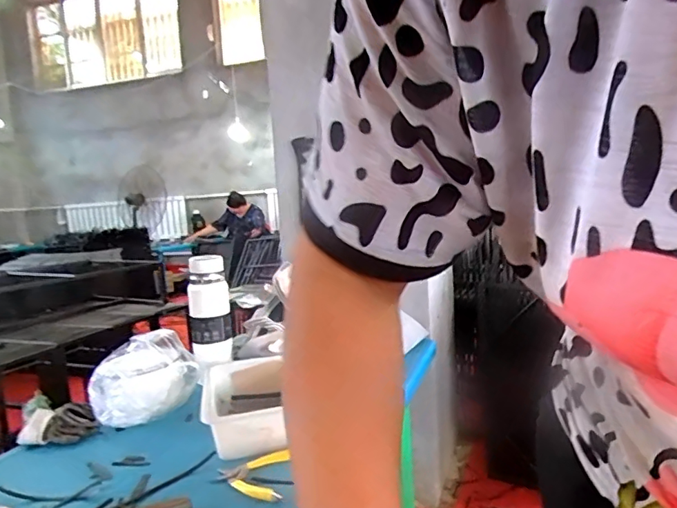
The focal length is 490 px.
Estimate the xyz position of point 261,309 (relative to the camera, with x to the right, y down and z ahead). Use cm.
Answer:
(-20.0, 14.7, 133.5)

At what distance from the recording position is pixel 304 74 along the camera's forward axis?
1.39 m

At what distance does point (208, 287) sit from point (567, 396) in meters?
0.85

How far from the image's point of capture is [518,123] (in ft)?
0.66

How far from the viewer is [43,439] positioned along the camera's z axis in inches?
34.36

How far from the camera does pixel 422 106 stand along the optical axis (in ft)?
0.70

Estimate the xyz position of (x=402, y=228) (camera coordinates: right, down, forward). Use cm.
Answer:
(3.3, -1.3, 25.2)

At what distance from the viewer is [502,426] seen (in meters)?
1.49

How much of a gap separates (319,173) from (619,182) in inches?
6.12

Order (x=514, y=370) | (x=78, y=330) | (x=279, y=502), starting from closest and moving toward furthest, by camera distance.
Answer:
(x=279, y=502), (x=514, y=370), (x=78, y=330)

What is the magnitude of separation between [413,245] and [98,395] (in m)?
0.86

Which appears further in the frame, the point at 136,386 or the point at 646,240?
the point at 136,386

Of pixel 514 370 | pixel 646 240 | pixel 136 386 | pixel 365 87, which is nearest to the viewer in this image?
pixel 646 240

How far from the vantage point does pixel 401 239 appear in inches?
10.06

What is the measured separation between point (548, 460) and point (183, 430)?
27.29 inches

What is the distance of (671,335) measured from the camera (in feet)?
0.55

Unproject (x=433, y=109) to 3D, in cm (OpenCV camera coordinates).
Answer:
(4.2, -6.3, 21.3)

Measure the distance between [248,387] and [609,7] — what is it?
3.090ft

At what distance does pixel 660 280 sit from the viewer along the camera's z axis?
16.3cm

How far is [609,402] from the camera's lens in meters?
0.31

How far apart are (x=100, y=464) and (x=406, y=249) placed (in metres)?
0.74

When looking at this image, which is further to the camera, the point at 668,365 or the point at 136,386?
the point at 136,386

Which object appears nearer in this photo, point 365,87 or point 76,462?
point 365,87
